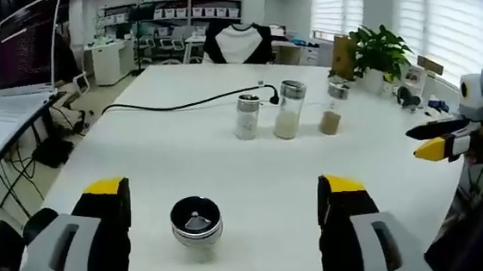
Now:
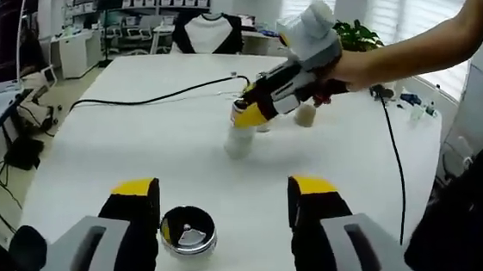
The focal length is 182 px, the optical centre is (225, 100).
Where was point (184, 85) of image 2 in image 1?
[213, 93]
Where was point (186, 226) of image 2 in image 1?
[194, 214]
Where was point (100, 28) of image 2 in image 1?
[132, 38]
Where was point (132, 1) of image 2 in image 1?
[163, 12]
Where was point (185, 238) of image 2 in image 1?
[191, 224]
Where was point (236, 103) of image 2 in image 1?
moved
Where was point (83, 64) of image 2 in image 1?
[116, 73]
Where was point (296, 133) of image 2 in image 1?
[320, 140]
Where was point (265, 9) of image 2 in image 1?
[296, 18]
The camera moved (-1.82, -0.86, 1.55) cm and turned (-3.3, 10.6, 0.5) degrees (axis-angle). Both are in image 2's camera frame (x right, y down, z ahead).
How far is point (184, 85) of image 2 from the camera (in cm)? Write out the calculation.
In image 1: (213, 93)
Lens distortion: small
Without the rotation = (213, 93) rotated by (3.3, -10.6, -0.5) degrees = (178, 82)
Shift in x = 178 - 184 = -6 px, too small to triangulate
Depth ≈ 59.5 cm
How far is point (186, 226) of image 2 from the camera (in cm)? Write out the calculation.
In image 1: (194, 214)
Lens distortion: too large to triangulate
Depth ≈ 11.1 cm
